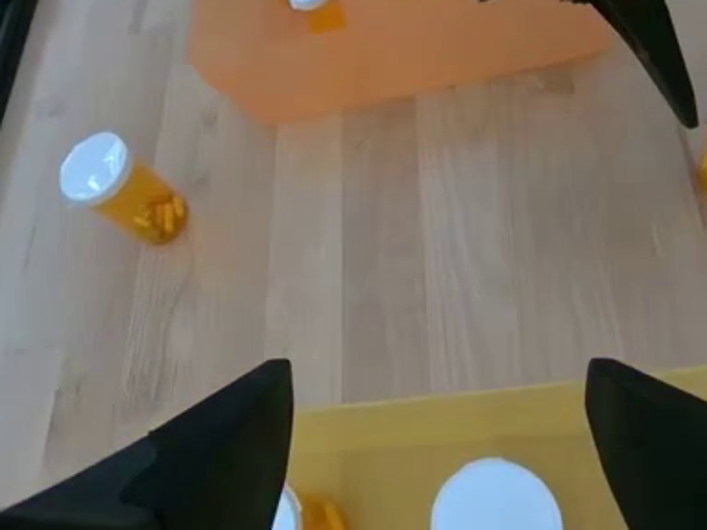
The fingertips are 180 mm off the table.
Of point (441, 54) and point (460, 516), point (441, 54) is lower.
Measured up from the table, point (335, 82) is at 28 mm.
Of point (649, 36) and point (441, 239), point (441, 239) is lower.
